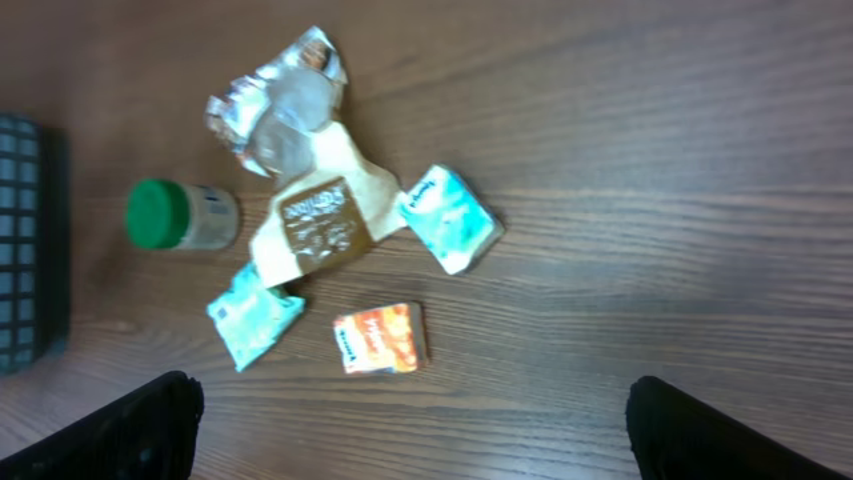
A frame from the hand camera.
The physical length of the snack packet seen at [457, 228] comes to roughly 7.4 cm.
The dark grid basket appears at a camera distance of 57.4 cm.
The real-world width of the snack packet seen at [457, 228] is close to 5.2 cm.
